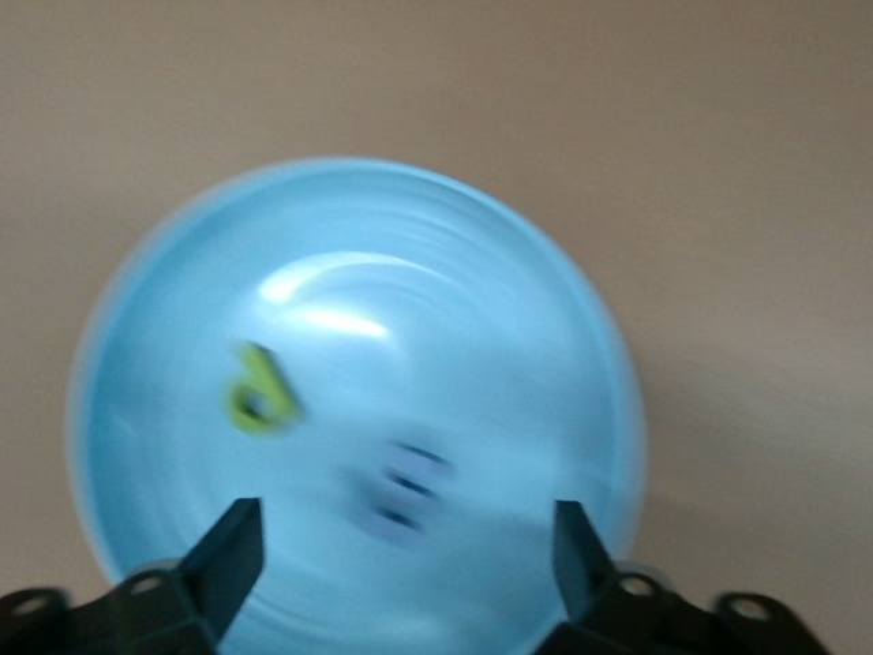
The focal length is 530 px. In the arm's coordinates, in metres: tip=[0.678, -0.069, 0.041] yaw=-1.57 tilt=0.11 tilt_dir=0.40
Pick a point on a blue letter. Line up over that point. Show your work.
Blue letter: pixel (404, 483)
Going straight down, the gripper lands at: (418, 496)
Offset right in the image ≈ -0.005 m
Offset up in the image ≈ 0.005 m
Image right, in the arm's axes = (cos(yaw), sin(yaw)) = (cos(-1.57), sin(-1.57)) = (0.001, -1.000)
Image up, in the arm's axes = (-sin(yaw), cos(yaw)) = (1.000, 0.001)
Move = offset right · image right + offset up · image up = -0.005 · (0.001, -1.000) + 0.005 · (1.000, 0.001) = (0.005, 0.005) m
Target = tip + move = (0.678, -0.069) + (0.005, 0.005) = (0.683, -0.064) m
Length of the move = √(0.005² + 0.005²) = 0.007 m
Already lined up (within 0.02 m)? 0.007 < 0.02, so yes
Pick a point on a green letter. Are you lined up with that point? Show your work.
Green letter: pixel (259, 395)
Going straight down, the gripper lands at: (418, 496)
Offset right in the image ≈ -0.061 m
Offset up in the image ≈ 0.040 m
Image right, in the arm's axes = (cos(yaw), sin(yaw)) = (cos(-1.57), sin(-1.57)) = (0.001, -1.000)
Image up, in the arm's axes = (-sin(yaw), cos(yaw)) = (1.000, 0.001)
Move = offset right · image right + offset up · image up = -0.061 · (0.001, -1.000) + 0.040 · (1.000, 0.001) = (0.040, 0.061) m
Target = tip + move = (0.678, -0.069) + (0.040, 0.061) = (0.718, -0.008) m
Length of the move = √(0.040² + 0.061²) = 0.073 m
Lined up (within 0.02 m)? 0.073 ≥ 0.02, so no
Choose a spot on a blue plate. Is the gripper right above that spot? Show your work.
Blue plate: pixel (544, 314)
Going straight down, the gripper lands at: (418, 496)
Offset right in the image ≈ 0.048 m
Offset up in the image ≈ 0.068 m
Image right, in the arm's axes = (cos(yaw), sin(yaw)) = (cos(-1.57), sin(-1.57)) = (0.001, -1.000)
Image up, in the arm's axes = (-sin(yaw), cos(yaw)) = (1.000, 0.001)
Move = offset right · image right + offset up · image up = 0.048 · (0.001, -1.000) + 0.068 · (1.000, 0.001) = (0.068, -0.048) m
Target = tip + move = (0.678, -0.069) + (0.068, -0.048) = (0.746, -0.117) m
Length of the move = √(0.068² + (-0.048)²) = 0.083 m
Lined up (within 0.02 m)? 0.083 ≥ 0.02, so no
